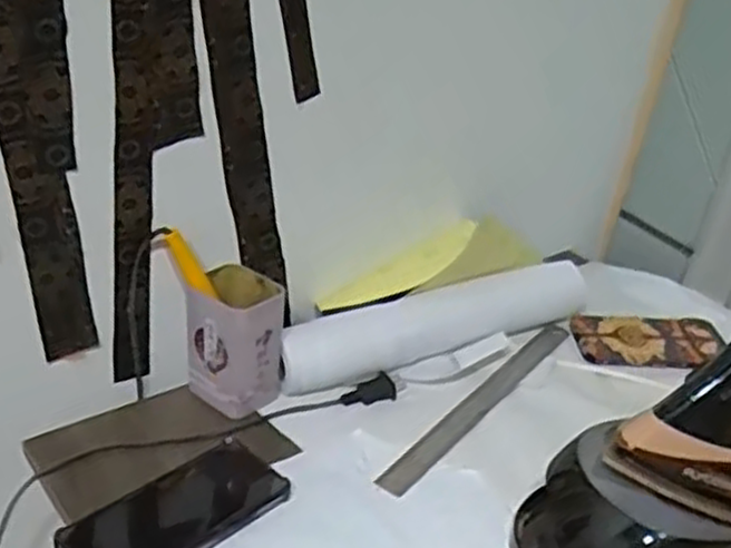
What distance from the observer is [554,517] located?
2.124 feet

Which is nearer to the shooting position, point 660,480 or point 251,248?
point 660,480

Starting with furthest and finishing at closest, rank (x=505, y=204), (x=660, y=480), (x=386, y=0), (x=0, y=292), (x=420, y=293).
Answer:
(x=505, y=204), (x=420, y=293), (x=386, y=0), (x=0, y=292), (x=660, y=480)

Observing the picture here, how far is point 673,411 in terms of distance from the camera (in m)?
0.57

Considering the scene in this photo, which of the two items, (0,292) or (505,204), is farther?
(505,204)

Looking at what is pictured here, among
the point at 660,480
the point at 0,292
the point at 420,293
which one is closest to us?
the point at 660,480

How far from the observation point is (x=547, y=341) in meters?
0.91

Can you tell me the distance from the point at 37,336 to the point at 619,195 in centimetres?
72.7

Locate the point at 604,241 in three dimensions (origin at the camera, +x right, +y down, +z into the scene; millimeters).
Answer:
(318, -44, 1132)

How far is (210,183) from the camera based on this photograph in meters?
0.74

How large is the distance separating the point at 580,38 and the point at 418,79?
198 mm

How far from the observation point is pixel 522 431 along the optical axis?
30.31 inches

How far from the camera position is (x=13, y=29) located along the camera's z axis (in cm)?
58.4

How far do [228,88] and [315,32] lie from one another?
9.1cm

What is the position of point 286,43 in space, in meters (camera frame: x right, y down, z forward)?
(-0.067, -0.196, 0.720)

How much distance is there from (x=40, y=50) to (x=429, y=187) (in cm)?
42.5

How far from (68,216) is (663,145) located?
0.71m

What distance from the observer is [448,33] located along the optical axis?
31.99 inches

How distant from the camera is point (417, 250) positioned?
3.028ft

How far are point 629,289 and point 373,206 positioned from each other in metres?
0.36

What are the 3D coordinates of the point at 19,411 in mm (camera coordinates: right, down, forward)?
(-291, 116, 710)

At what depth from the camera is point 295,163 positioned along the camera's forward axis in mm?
800

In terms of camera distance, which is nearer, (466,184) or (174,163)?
(174,163)
